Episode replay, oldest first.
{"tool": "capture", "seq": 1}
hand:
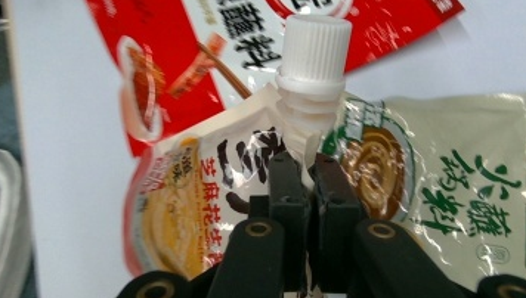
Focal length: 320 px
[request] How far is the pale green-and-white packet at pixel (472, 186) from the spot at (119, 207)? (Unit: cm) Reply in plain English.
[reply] Straight-line distance, the pale green-and-white packet at pixel (472, 186) to the spot at (119, 207): 20.7 cm.
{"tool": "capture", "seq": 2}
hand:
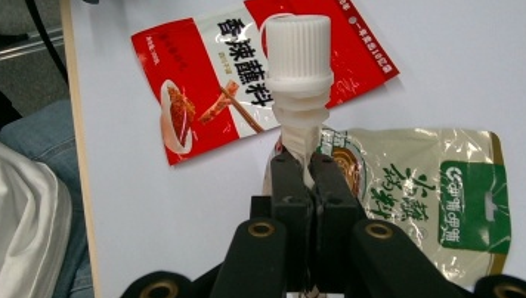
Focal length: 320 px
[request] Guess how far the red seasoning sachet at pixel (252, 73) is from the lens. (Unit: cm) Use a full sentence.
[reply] The distance between the lens and the red seasoning sachet at pixel (252, 73) is 31.4 cm.
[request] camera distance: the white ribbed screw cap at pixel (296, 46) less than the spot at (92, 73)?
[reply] yes
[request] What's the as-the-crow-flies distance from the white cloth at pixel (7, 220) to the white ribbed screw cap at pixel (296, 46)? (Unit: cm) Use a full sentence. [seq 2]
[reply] Measured in 3D, the distance from the white cloth at pixel (7, 220) to the white ribbed screw cap at pixel (296, 46) is 39.0 cm.
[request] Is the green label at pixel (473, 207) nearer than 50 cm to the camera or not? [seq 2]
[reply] yes
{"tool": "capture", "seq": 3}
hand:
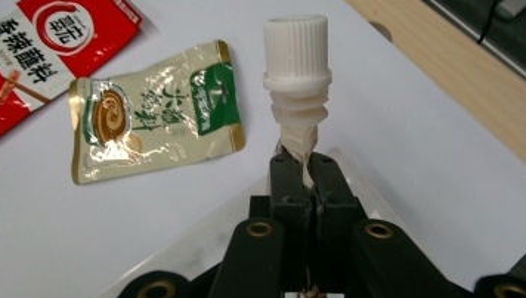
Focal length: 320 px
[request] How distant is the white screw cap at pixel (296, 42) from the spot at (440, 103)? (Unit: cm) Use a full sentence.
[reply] The distance from the spot at (440, 103) to the white screw cap at pixel (296, 42) is 29.8 cm.
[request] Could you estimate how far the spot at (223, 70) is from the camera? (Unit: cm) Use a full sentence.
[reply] Seen from the camera, the spot at (223, 70) lies at a depth of 34.0 cm.
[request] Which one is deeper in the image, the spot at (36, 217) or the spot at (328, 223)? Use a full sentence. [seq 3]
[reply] Between the spot at (328, 223) and the spot at (36, 217), the greater distance from the camera belongs to the spot at (36, 217).
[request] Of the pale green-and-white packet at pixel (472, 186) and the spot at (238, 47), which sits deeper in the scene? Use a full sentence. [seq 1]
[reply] Depth comparison of the pale green-and-white packet at pixel (472, 186) and the spot at (238, 47): the farther is the spot at (238, 47).
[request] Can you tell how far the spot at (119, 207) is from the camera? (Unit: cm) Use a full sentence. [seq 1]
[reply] The estimated depth of the spot at (119, 207) from the camera is 20.1 cm.
